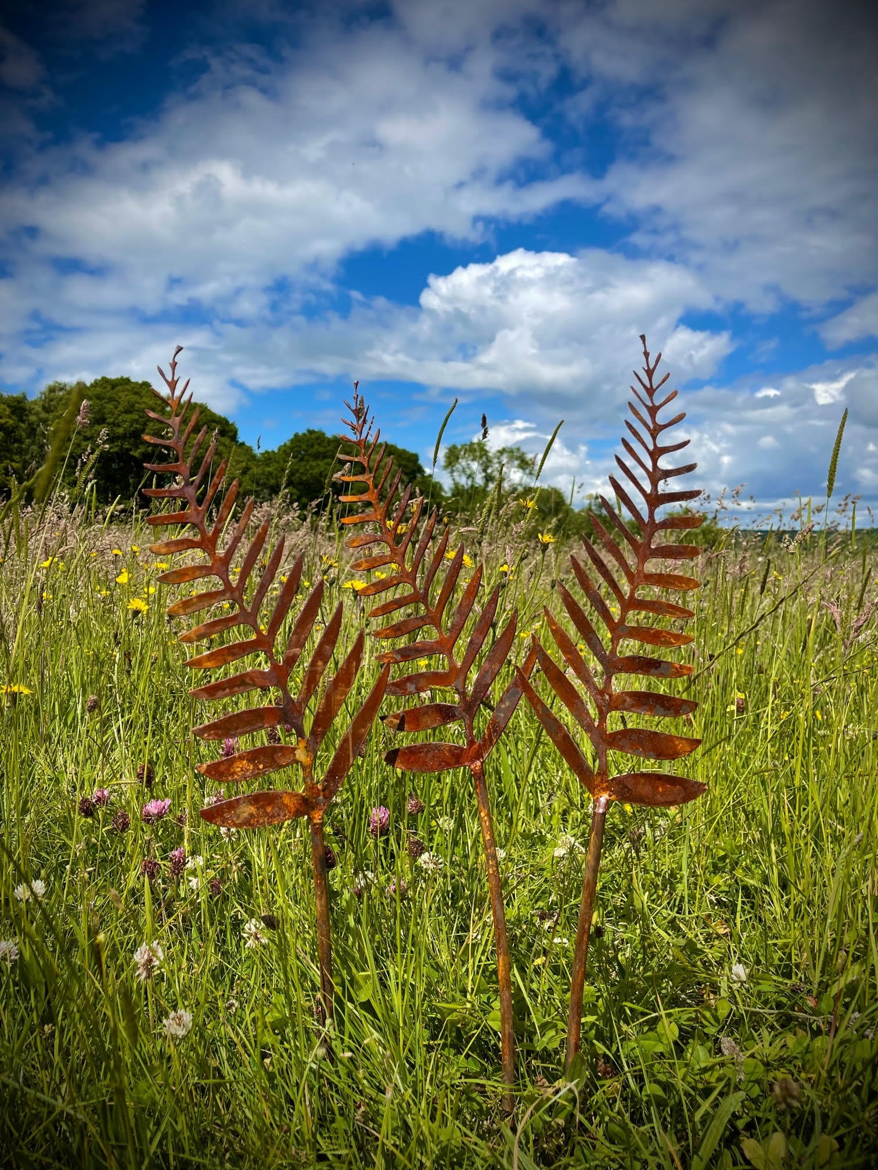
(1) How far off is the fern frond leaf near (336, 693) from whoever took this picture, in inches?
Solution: 34.5 inches
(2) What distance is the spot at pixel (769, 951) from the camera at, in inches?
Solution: 51.6 inches
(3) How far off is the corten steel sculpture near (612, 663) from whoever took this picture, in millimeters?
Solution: 898 millimeters
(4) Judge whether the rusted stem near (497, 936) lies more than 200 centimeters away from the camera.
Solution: nope
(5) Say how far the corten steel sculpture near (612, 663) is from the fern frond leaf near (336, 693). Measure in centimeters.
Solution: 30.9 centimeters
